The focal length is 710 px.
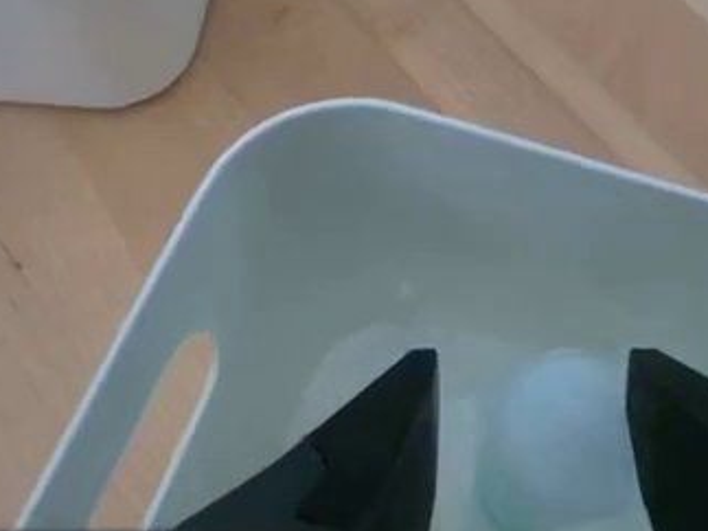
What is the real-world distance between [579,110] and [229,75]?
10.9 cm

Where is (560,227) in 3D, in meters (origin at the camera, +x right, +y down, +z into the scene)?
(0.037, -0.007, 0.122)

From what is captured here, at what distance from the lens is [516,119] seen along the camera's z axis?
0.211 meters

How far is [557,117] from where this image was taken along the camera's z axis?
0.210 metres

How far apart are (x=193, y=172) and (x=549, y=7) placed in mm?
125

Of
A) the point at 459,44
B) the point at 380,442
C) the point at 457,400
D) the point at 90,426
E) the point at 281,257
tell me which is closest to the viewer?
the point at 380,442

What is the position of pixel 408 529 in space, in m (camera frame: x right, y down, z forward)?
(0.007, 0.032, 0.086)

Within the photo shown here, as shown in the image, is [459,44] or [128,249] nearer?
[128,249]

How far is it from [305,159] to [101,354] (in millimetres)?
97

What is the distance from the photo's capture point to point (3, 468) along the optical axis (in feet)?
0.601

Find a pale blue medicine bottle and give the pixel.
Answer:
(557,442)

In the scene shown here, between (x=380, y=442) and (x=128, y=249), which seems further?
(x=128, y=249)

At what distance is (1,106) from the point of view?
0.759 ft

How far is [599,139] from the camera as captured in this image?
0.205m

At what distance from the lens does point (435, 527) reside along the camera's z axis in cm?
16.2

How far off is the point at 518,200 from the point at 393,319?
0.060 m

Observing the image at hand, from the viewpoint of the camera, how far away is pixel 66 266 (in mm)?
205

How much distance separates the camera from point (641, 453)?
0.312 ft
